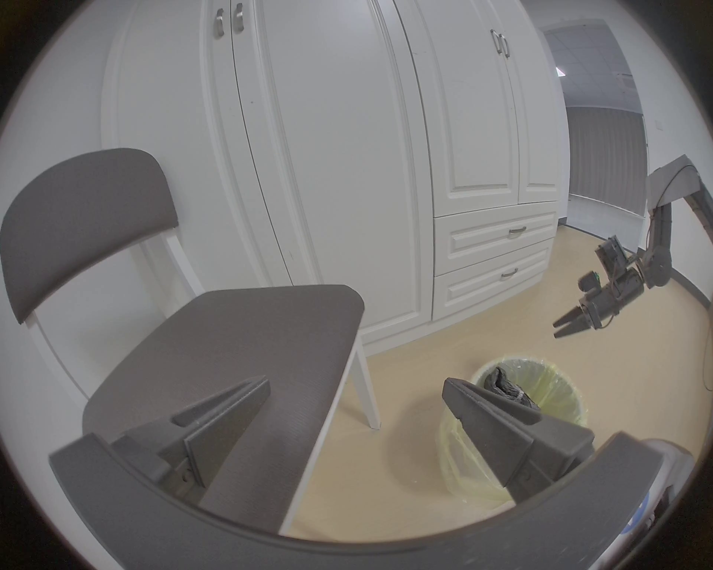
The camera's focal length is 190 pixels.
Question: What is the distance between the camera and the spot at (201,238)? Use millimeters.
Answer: 354 mm

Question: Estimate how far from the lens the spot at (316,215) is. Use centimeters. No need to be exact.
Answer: 41 cm

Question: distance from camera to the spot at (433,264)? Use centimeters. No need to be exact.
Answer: 55 cm

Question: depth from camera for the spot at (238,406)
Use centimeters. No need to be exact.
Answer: 6 cm

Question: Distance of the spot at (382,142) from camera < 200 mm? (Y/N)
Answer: N

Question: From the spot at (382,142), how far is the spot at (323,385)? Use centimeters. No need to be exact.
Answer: 46 cm

